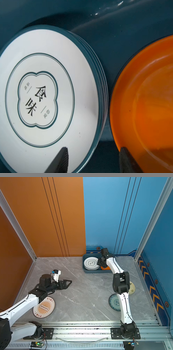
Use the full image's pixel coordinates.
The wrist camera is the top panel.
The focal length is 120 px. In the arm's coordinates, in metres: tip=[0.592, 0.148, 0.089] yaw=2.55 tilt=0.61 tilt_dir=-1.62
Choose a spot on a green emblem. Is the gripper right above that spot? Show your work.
Green emblem: pixel (42, 101)
Where the gripper would land: (100, 142)
Error right in the picture ≈ -0.079 m
Error up in the picture ≈ 0.036 m
Picture right, in the arm's axes = (cos(yaw), sin(yaw)) = (cos(2.55), sin(2.55)) = (-0.830, 0.558)
Picture up, in the arm's axes = (-sin(yaw), cos(yaw)) = (-0.558, -0.830)
Move = error right × picture right + error up × picture up = -0.079 × (-0.830, 0.558) + 0.036 × (-0.558, -0.830) = (0.045, -0.074) m
Goal = tip + move = (0.592, 0.148) + (0.045, -0.074) = (0.637, 0.074) m
Distance to move = √(0.045² + (-0.074)²) = 0.087 m
Lined up (within 0.02 m)? 0.087 ≥ 0.02, so no
